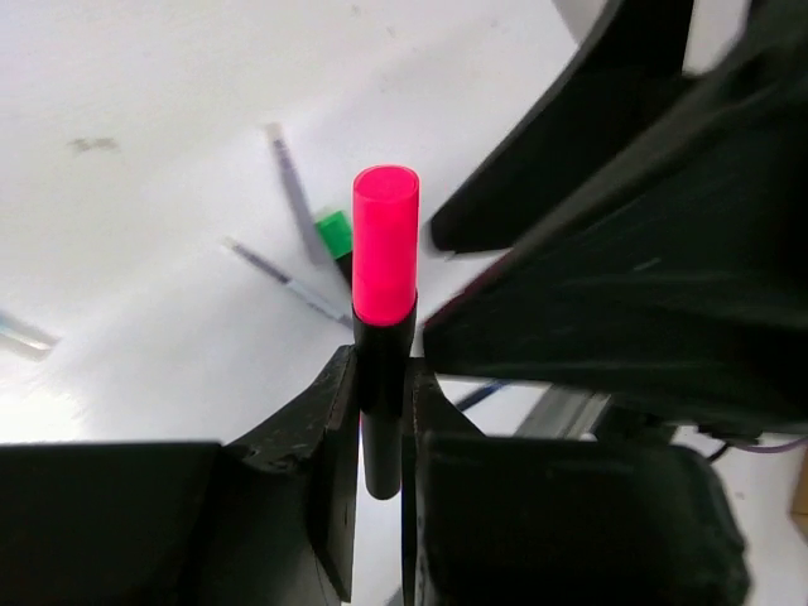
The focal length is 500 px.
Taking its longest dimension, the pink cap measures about thirty-nine millimetres.
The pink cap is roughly fifteen millimetres across.
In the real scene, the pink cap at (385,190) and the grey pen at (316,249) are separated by two hundred eighty-four millimetres, point to point.
